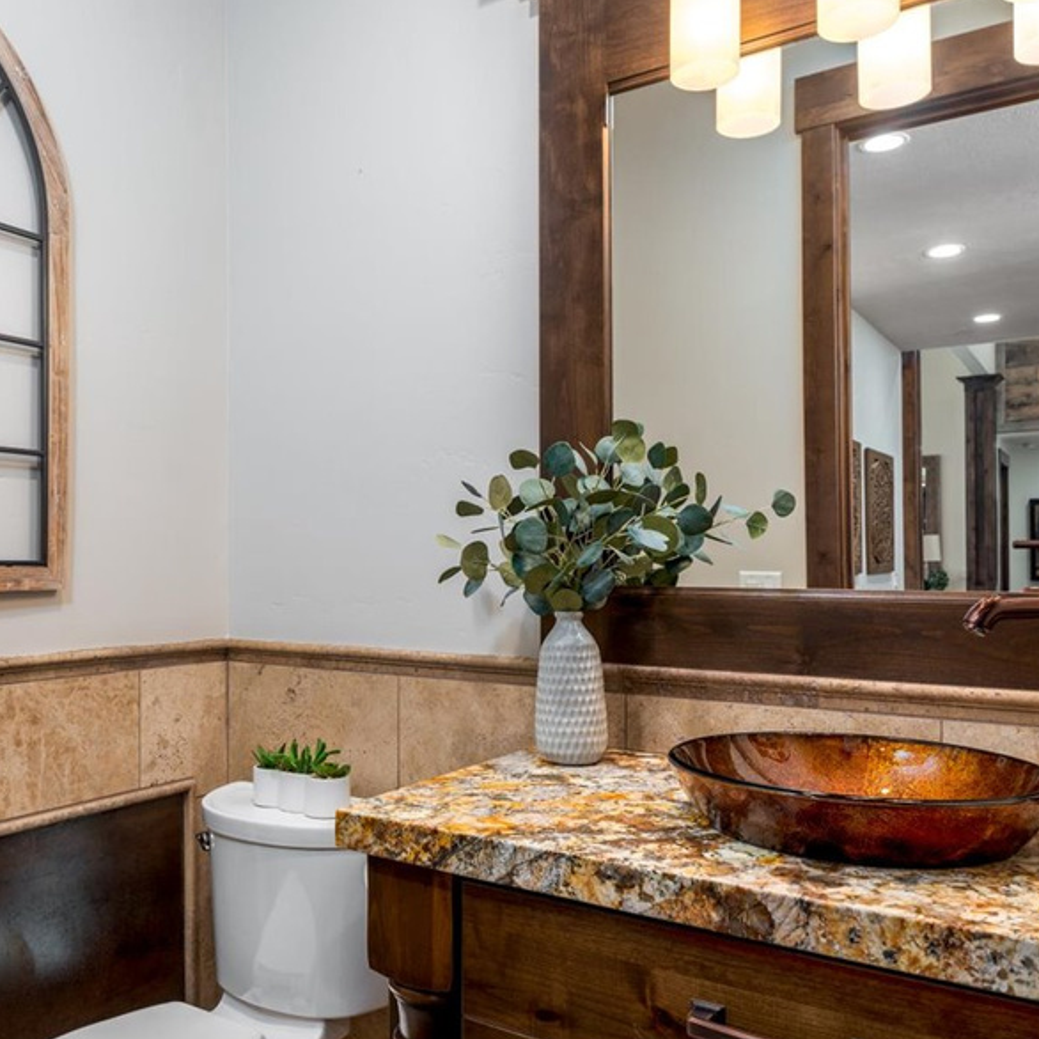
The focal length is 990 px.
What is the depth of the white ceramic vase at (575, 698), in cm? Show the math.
Opposite edges: (571, 612), (570, 766)
Actual size ≈ 21.8 cm
Size in pixels = √((571 − 570)² + (766 − 612)²) = 154 px
Depth = focal length × actual size / size in pixels = 990 × 21.8 / 154 = 140.1 cm
